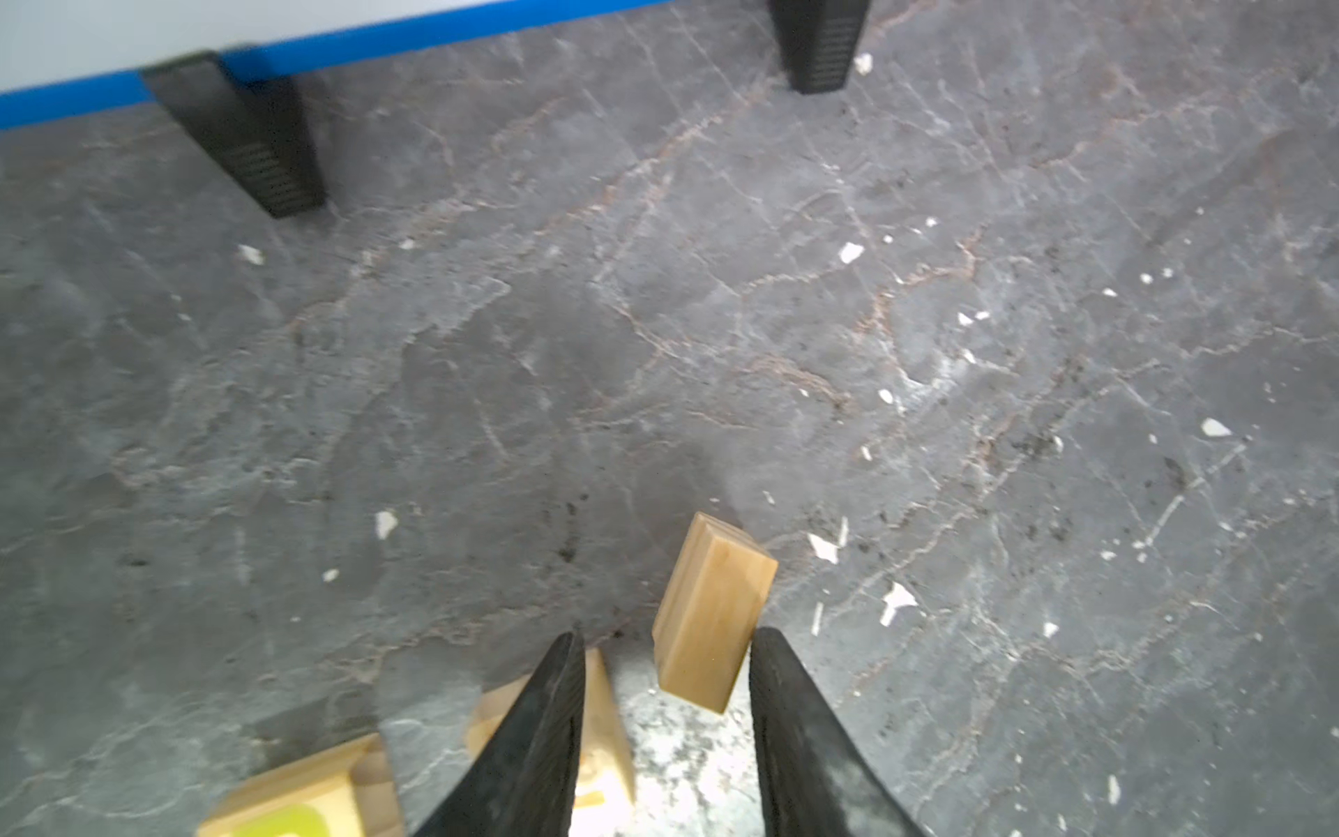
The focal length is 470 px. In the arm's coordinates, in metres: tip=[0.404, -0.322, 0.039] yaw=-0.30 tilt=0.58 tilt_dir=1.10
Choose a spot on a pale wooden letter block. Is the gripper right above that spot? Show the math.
Pale wooden letter block: at (713, 616)
Spot straight below the gripper: (668, 664)
Offset right in the picture: about 0.008 m
Offset up in the picture: about 0.010 m
Picture right, in the arm's axes = (cos(yaw), sin(yaw)) = (cos(-0.30), sin(-0.30)) = (0.955, -0.296)
Picture up, in the arm's axes = (-sin(yaw), cos(yaw)) = (0.296, 0.955)
Move = offset right * picture right + offset up * picture up = 0.008 * (0.955, -0.296) + 0.010 * (0.296, 0.955) = (0.011, 0.007) m
Goal = tip + move = (0.404, -0.322) + (0.011, 0.007) = (0.415, -0.315) m
Length of the move = sqrt(0.011^2 + 0.007^2) = 0.013 m
Lined up (within 0.02 m)? 0.013 < 0.02, so yes
